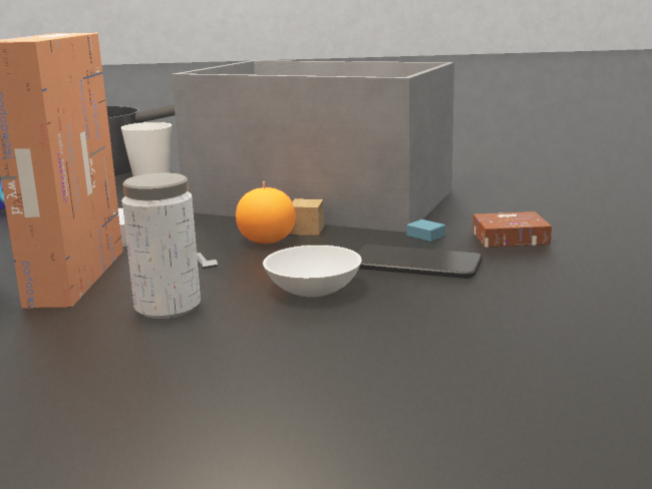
How far does the phone seen at (419, 261) lie from the point of view of this shot? Reply in plain English.
=> The camera sees the phone seen at (419, 261) at a depth of 94.8 centimetres.
What depth does the camera see the spot at pixel (249, 256) at? Reply in plain English.
=> Measured from the camera, the spot at pixel (249, 256) is 101.4 centimetres away.
farther from camera: the spot at pixel (96, 206) or the cup seen at (148, 147)? Reply in plain English.
=> Measured from the camera, the farther of the spot at pixel (96, 206) and the cup seen at (148, 147) is the cup seen at (148, 147).
hey which is further back, the box seen at (53, 162) or the cube seen at (308, 217)
Reply in plain English.
=> Out of the box seen at (53, 162) and the cube seen at (308, 217), the one further from the camera is the cube.
What's the distance to the spot at pixel (122, 221) from the camera position? Reply in plain English.
=> The spot at pixel (122, 221) appears at a camera distance of 106.9 centimetres.
how far is the cube seen at (308, 217) from the phone seen at (419, 261) in real life
Reply in plain English.
=> A string stretched from the phone seen at (419, 261) to the cube seen at (308, 217) would measure 20.6 centimetres.
